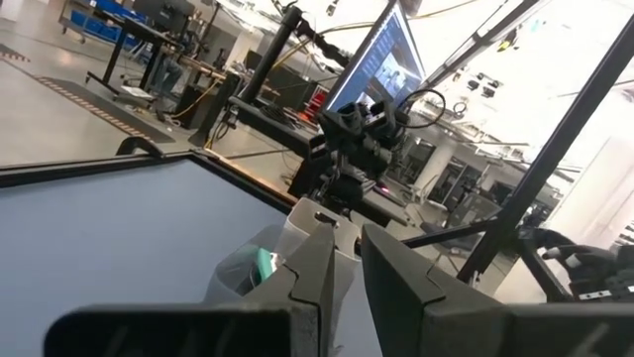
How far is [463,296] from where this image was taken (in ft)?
0.199

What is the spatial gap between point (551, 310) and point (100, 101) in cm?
423.0

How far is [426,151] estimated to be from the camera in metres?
4.209

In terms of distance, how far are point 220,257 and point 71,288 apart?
0.188 m

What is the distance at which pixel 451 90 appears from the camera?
13.248ft

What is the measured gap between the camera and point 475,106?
401.8cm

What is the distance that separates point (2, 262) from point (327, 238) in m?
0.354

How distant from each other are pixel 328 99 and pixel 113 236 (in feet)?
2.488

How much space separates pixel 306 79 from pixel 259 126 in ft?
4.748

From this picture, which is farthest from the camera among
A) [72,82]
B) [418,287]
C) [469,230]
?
[72,82]

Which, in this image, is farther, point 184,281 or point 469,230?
point 469,230

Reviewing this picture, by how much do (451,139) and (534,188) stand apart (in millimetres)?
3680

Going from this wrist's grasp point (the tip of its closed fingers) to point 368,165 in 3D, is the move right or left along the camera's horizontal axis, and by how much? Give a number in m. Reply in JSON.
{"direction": "right", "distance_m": 0.089}

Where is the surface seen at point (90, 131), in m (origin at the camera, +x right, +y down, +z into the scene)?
(-1.904, -0.419, 2.638)

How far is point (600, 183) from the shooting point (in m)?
2.942

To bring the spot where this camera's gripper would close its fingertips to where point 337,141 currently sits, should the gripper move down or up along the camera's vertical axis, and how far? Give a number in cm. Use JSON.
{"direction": "up", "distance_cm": 9.4}

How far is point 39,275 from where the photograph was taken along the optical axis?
0.294 m

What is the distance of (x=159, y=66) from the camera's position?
3.898 metres

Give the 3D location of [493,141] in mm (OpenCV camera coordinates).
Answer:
(2197, -512, 4029)

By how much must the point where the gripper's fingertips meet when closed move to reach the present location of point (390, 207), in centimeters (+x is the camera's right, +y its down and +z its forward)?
(25.3, 7.7, 108.1)

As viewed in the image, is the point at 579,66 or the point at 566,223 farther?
the point at 579,66

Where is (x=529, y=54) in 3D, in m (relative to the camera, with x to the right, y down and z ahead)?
(2.431, -1.481, 3.682)

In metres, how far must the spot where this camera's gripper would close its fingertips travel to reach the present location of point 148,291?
0.315

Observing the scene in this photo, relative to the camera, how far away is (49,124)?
94.21 inches

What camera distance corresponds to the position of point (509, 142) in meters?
3.987

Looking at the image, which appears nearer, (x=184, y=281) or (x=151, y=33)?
(x=184, y=281)

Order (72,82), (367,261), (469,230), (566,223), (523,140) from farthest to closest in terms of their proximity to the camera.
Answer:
(523,140) → (72,82) → (566,223) → (469,230) → (367,261)
